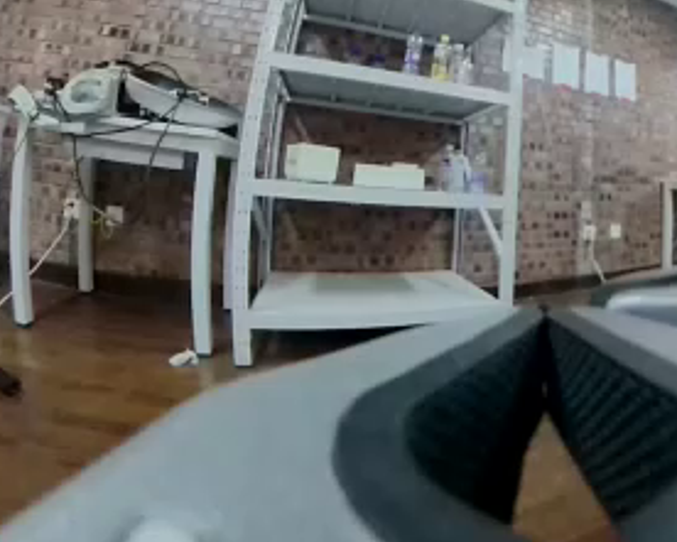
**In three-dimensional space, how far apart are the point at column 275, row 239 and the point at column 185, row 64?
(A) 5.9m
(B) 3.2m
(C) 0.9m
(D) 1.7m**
(C)

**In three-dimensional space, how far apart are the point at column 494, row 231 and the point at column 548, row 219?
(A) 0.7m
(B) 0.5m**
(A)

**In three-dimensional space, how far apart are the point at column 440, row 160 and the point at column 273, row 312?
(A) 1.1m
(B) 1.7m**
(A)

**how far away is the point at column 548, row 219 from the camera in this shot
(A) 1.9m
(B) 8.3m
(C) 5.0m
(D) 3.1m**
(A)

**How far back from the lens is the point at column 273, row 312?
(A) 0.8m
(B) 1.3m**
(B)

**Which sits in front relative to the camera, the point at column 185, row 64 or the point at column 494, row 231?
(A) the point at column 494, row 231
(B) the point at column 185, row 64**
(A)

